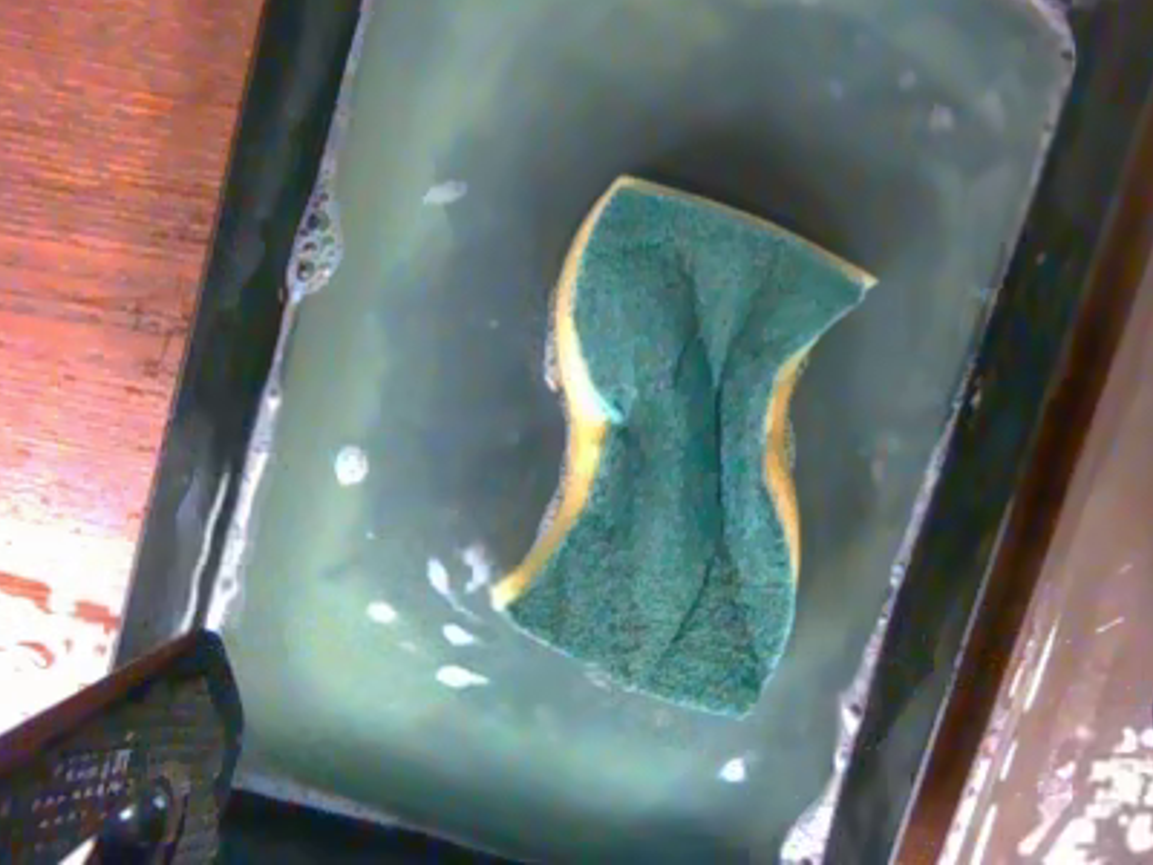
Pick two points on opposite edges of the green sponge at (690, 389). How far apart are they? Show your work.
Physical span ≈ 11.5 cm
Opposite edges: (620, 683), (733, 209)
Span in pixels = √((733 − 620)² + (683 − 209)²) = 487 px
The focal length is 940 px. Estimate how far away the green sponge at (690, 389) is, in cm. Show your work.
Distance = focal length × physical span ÷ span in pixels = 940 × 11.5 ÷ 487 = 22.2 cm
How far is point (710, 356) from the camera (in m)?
0.218
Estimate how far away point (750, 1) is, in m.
0.236
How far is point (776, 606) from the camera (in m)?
0.220
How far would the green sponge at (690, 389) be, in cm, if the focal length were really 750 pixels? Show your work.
Distance = focal length × physical span ÷ span in pixels = 750 × 11.5 ÷ 487 = 17.7 cm
